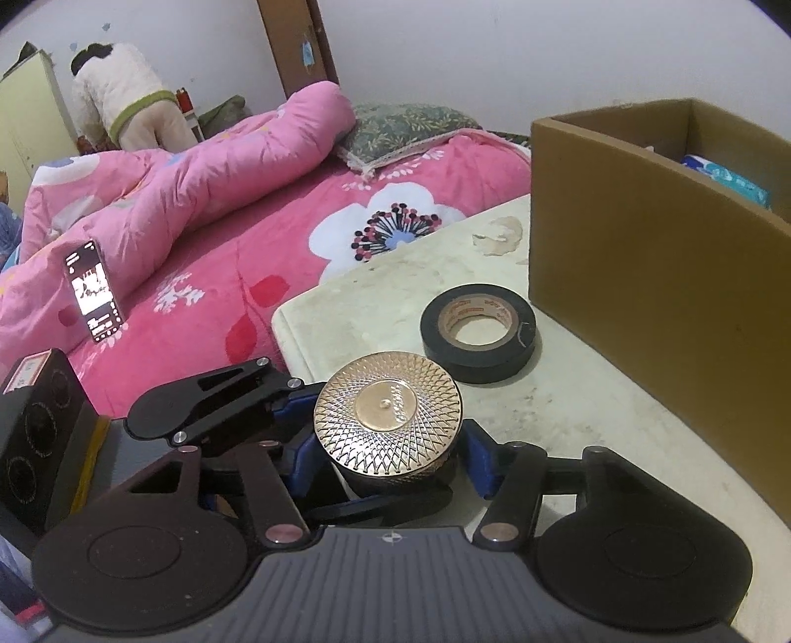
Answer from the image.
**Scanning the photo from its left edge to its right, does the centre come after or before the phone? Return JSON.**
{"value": "after"}

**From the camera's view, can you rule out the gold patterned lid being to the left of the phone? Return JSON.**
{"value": "yes"}

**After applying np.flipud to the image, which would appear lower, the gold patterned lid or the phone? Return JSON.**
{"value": "the phone"}

